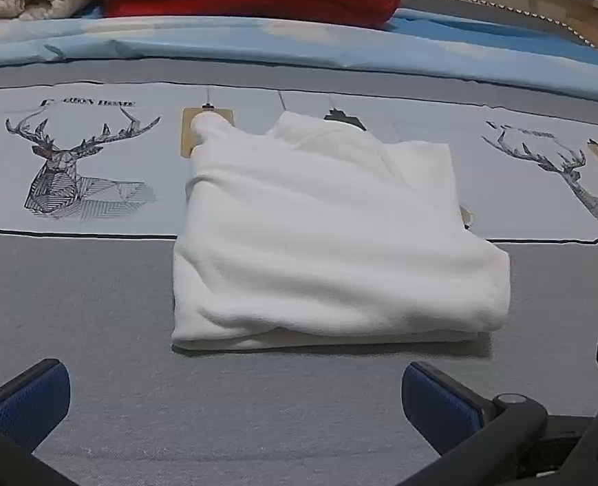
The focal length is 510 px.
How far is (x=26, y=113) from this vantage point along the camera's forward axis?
1.792 ft

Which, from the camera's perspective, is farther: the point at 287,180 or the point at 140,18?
the point at 140,18

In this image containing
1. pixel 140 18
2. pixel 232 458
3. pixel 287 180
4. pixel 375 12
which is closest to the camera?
pixel 232 458

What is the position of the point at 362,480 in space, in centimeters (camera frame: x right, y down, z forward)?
(4.0, 14.0, 28.0)

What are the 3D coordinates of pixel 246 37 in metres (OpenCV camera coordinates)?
(-0.079, -0.329, 0.775)

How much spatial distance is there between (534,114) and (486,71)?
0.434 feet

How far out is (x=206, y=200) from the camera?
391 millimetres

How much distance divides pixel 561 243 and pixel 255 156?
33.1cm

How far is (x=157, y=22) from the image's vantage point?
0.786 m

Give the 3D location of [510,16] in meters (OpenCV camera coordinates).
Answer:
(0.654, -0.672, 1.347)

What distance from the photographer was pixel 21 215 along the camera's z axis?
409mm

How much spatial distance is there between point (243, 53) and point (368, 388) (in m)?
0.580

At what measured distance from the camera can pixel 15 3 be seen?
74.8 cm

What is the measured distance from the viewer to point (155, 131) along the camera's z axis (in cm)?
54.7

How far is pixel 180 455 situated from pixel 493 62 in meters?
0.875

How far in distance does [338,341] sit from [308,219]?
94mm

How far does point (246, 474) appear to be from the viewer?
27.4cm

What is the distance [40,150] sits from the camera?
49.1cm

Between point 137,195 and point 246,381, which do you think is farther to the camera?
point 137,195

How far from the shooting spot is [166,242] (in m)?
0.411

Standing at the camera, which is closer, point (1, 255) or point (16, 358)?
point (16, 358)

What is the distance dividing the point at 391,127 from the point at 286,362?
39.8 cm

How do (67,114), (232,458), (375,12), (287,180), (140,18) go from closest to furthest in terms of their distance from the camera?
(232,458) → (287,180) → (67,114) → (140,18) → (375,12)
